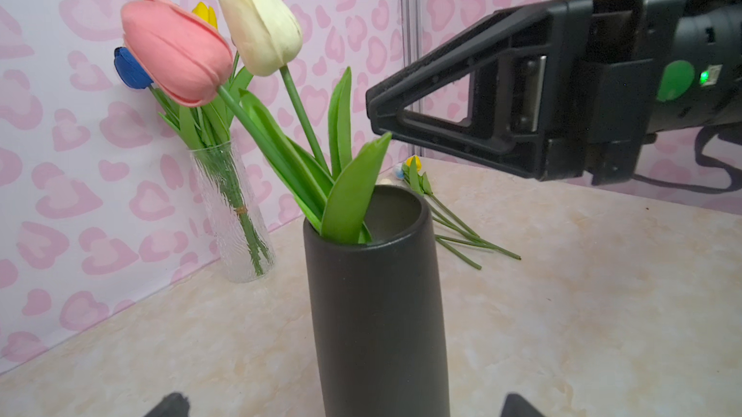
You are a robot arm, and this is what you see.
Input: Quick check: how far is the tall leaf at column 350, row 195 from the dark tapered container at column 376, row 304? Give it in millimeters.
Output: 52 mm.
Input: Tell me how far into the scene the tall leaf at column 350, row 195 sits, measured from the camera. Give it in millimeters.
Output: 141 mm.
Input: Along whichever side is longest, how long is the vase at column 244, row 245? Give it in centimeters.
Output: 19.4 cm.
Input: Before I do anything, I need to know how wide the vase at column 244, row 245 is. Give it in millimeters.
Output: 73 mm.
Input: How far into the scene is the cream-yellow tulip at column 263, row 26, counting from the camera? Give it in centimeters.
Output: 15.6 cm.
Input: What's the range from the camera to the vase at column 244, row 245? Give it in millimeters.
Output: 493 mm.
